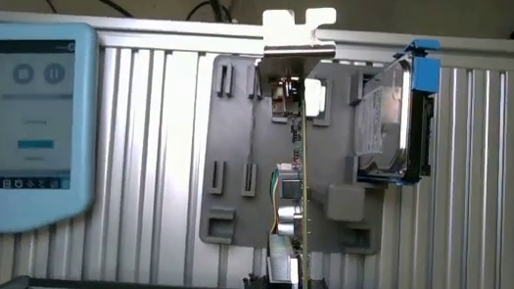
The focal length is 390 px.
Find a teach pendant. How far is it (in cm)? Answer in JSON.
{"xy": [10, 121], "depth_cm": 41.9}
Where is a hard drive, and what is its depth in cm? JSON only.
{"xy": [388, 127], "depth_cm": 33.1}
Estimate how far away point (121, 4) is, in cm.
135.8
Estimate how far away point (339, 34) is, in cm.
45.7
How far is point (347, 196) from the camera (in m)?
0.30
